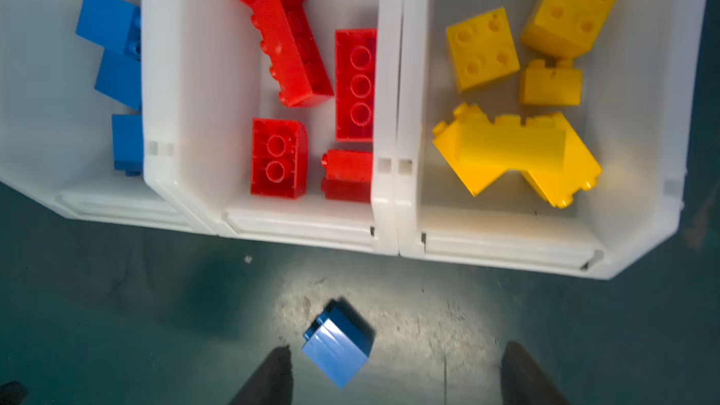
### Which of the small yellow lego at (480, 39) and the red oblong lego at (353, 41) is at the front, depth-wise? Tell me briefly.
Closer: the small yellow lego

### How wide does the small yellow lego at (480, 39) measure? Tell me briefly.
Something like 0.032 meters.

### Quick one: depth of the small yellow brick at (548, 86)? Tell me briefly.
About 0.201 meters.

